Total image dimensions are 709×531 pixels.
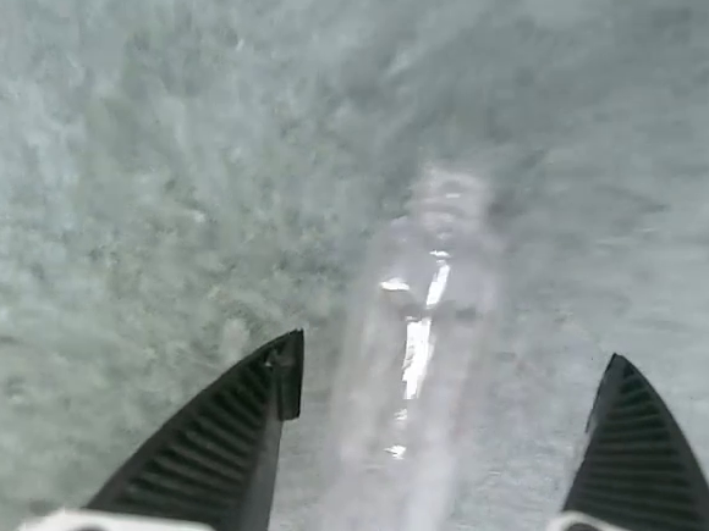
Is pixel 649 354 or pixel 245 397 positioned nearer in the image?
pixel 245 397

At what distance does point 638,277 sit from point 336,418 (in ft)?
0.368

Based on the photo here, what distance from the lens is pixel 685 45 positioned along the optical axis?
0.158 m

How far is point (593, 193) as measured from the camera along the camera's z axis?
17.0cm

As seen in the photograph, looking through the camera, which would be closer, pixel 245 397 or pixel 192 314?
pixel 245 397

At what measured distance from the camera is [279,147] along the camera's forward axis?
6.39 inches

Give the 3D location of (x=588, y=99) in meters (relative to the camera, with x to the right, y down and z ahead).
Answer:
(0.069, -0.049, 0.161)

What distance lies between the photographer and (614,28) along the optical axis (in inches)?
6.14

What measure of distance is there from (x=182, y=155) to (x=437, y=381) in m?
0.110

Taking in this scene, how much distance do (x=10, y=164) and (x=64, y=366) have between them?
67 mm

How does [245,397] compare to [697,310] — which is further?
[697,310]

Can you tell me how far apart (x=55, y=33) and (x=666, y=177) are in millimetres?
182

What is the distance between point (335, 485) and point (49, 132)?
15.2cm

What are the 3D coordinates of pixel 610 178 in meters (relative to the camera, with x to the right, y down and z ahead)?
(0.079, -0.027, 0.169)

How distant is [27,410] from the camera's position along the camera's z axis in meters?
0.191

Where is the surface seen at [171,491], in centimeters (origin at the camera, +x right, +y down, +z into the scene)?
(-2.7, 3.4, 8.3)

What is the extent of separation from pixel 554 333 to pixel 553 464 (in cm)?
5.4

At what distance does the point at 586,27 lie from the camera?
0.155 meters

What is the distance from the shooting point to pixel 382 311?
18.0cm

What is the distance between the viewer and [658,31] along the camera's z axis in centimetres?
15.6

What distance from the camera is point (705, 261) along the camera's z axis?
0.584 feet
